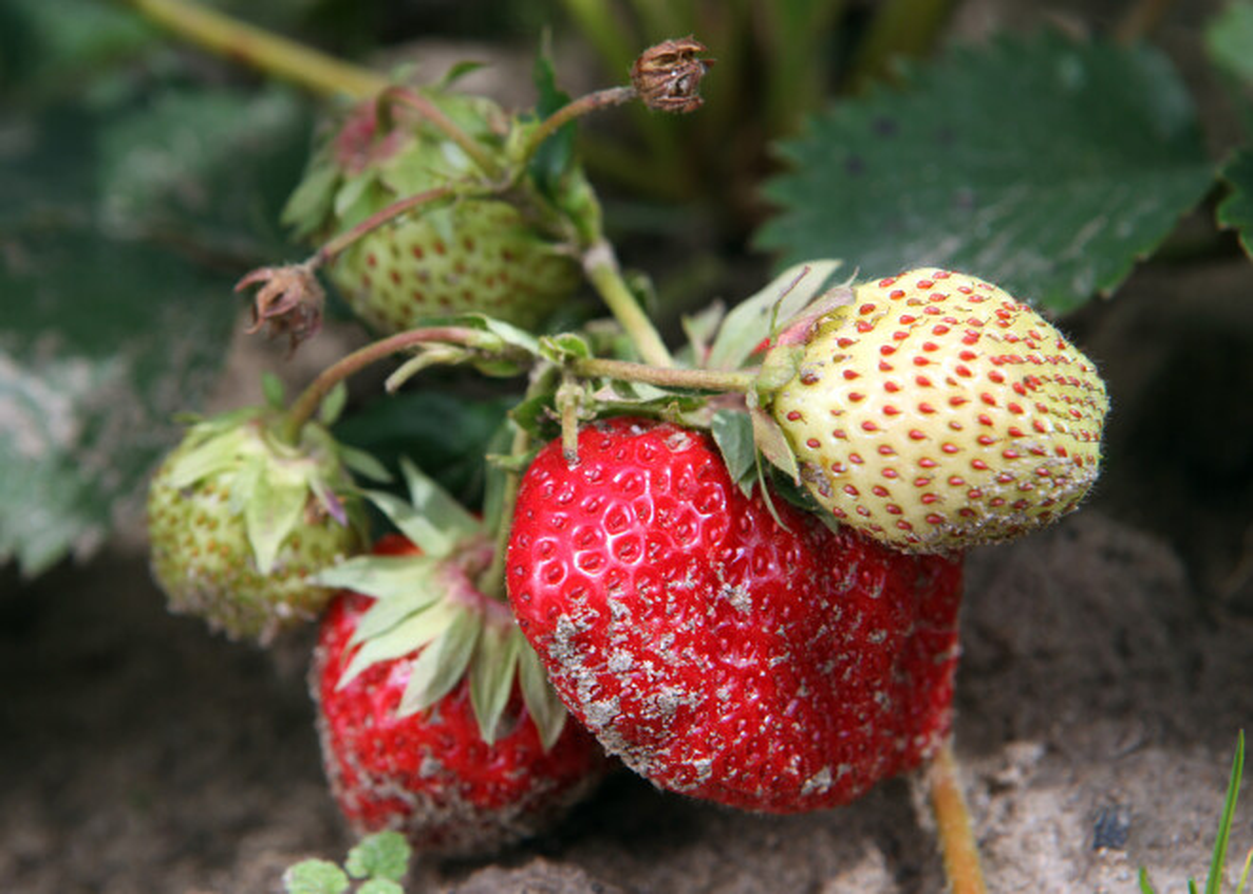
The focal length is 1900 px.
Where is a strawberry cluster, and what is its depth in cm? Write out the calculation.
Position in the image: (619, 496)
Edges: (164, 465), (1075, 503)
Size in pixels = sqrt((1075 - 164)^2 + (503 - 465)^2) = 912 px
True size ≈ 7.5 cm
Distance = focal length * true size / size in pixels = 1900 * 7.5 / 912 = 15.6 cm
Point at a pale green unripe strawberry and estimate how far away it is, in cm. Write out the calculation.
Position in the image: (942, 414)
Edges: (767, 395), (1098, 437)
Size in pixels = sqrt((1098 - 767)^2 + (437 - 395)^2) = 334 px
True size ≈ 2.5 cm
Distance = focal length * true size / size in pixels = 1900 * 2.5 / 334 = 14.2 cm
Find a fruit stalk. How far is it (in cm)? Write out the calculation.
Position in the image: (369, 359)
Edges: (287, 410), (486, 333)
Size in pixels = sqrt((486 - 287)^2 + (410 - 333)^2) = 213 px
True size ≈ 1.8 cm
Distance = focal length * true size / size in pixels = 1900 * 1.8 / 213 = 16.1 cm
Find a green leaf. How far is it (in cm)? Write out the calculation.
Position in the image: (1001, 169)
Edges: (773, 200), (1198, 143)
Size in pixels = sqrt((1198 - 773)^2 + (200 - 143)^2) = 429 px
True size ≈ 4.6 cm
Distance = focal length * true size / size in pixels = 1900 * 4.6 / 429 = 20.4 cm
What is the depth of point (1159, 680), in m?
0.178
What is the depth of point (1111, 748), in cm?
17.1
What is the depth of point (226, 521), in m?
0.166
